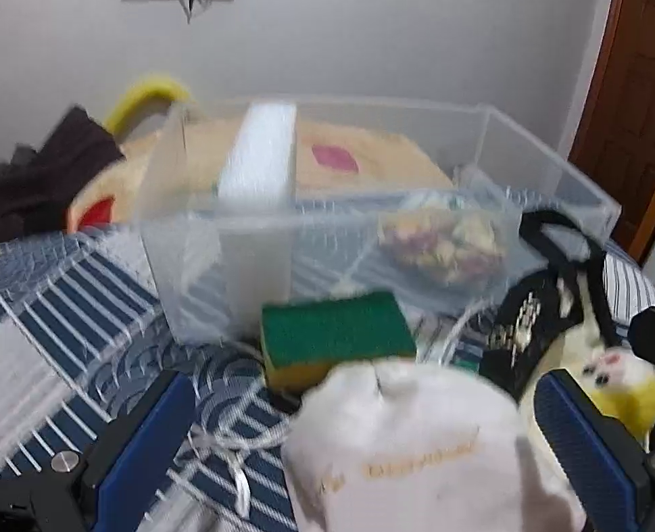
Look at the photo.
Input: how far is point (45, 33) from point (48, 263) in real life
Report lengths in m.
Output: It comes to 1.392 meters.
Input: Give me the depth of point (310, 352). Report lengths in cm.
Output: Maybe 16.9 centimeters.
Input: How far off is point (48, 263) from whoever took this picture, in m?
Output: It's roughly 0.224 meters from the lens.
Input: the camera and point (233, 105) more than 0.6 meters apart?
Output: No.
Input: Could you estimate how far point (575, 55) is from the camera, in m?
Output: 1.722 meters, roughly.
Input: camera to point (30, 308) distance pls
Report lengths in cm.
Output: Estimated at 19.7 centimeters.
